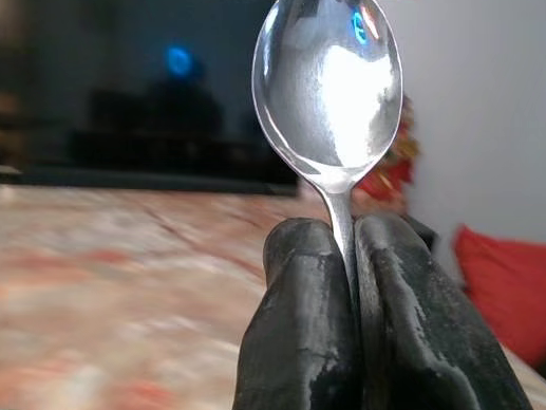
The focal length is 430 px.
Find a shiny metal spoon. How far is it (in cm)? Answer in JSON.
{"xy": [326, 64], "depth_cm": 11.2}
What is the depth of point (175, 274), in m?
0.564
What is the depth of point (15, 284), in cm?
48.8
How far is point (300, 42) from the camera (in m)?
0.113
